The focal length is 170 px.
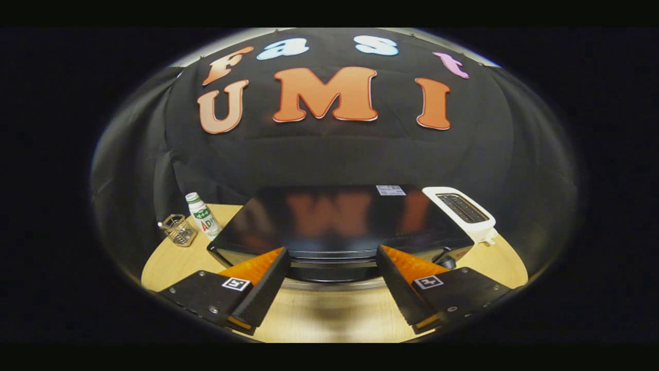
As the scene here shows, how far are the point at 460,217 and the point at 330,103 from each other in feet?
1.90

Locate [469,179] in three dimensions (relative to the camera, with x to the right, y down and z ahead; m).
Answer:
(0.685, -0.077, 0.643)

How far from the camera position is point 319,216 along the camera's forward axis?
0.25 meters

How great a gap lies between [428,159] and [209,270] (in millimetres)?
875

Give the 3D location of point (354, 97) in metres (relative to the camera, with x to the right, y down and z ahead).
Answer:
(0.076, -0.396, 0.519)

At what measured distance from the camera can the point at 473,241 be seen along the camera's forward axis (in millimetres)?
169

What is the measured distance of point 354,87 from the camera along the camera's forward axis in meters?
0.50

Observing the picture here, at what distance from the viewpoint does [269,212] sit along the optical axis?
260 millimetres

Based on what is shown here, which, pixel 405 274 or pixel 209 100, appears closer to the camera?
pixel 405 274

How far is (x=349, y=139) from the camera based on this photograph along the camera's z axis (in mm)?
605

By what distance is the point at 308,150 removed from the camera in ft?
2.08

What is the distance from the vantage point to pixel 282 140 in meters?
0.62

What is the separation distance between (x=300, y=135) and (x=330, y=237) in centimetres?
52.4

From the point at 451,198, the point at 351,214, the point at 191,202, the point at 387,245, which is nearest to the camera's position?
the point at 387,245

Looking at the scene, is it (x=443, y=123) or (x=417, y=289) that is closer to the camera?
(x=417, y=289)

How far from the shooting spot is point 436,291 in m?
0.06

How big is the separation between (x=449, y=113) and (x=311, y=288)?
0.84 meters
